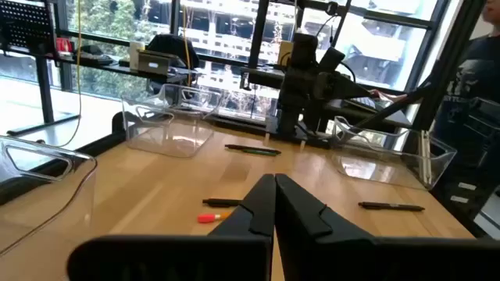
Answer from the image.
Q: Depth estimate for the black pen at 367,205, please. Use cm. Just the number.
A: 50.8
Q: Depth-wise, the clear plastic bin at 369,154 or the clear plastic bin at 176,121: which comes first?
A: clear plastic bin at 176,121
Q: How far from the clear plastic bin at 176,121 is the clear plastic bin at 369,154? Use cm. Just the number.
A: 49.3
